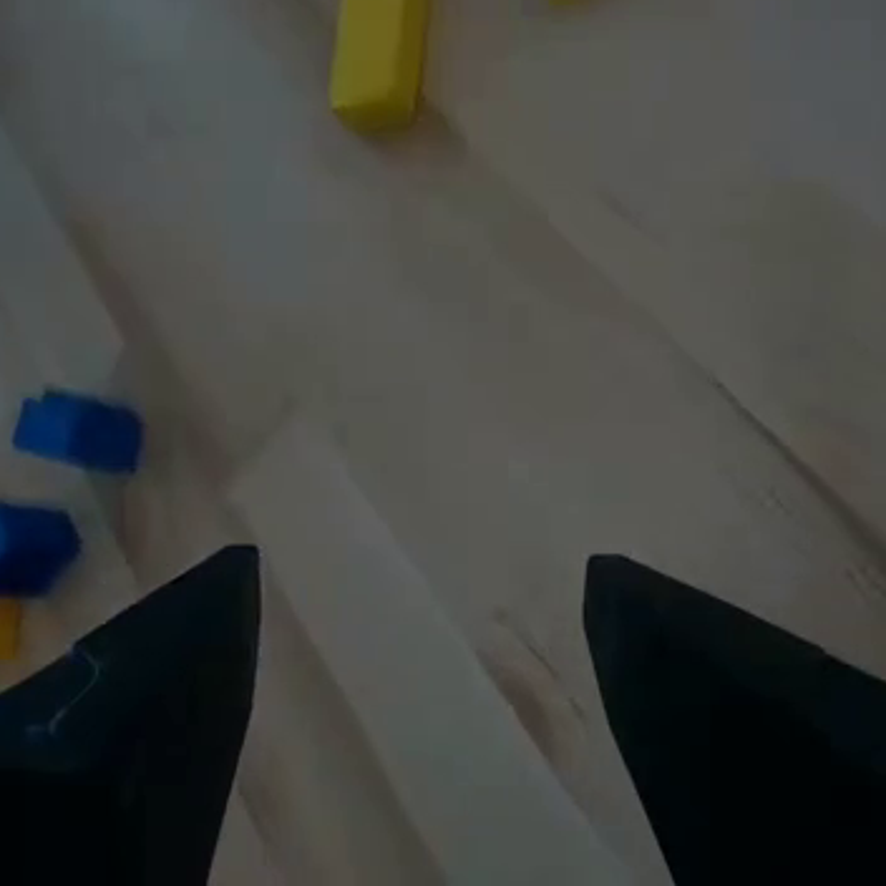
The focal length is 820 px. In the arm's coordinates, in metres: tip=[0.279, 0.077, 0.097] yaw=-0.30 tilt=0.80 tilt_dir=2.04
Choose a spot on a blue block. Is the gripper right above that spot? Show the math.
Blue block: at (21, 547)
Where the gripper would land: (661, 579)
Gap right in the image ≈ -0.214 m
Gap up in the image ≈ 0.011 m
Image right, in the arm's axes = (cos(yaw), sin(yaw)) = (cos(-0.30), sin(-0.30)) = (0.955, -0.296)
Image up, in the arm's axes = (-sin(yaw), cos(yaw)) = (0.296, 0.955)
Move = gap right × image right + gap up × image up = -0.214 × (0.955, -0.296) + 0.011 × (0.296, 0.955) = (-0.201, 0.074) m
New position = tip + move = (0.279, 0.077) + (-0.201, 0.074) = (0.078, 0.151) m
Length of the move = √((-0.201)² + 0.074²) = 0.214 m
Lined up (within 0.02 m)? 0.214 ≥ 0.02, so no
